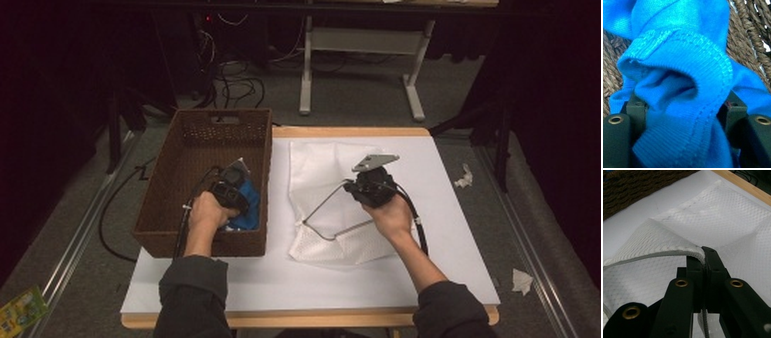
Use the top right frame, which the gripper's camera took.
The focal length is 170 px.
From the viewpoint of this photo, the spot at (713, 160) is 6.6 centimeters away.
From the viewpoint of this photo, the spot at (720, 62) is 6.9 centimeters away.
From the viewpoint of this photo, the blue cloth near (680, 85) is 7.4 centimeters away.
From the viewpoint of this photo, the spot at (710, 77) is 6.8 centimeters away.
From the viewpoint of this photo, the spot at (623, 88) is 8.8 centimeters away.
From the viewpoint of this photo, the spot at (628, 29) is 8.4 centimeters away.
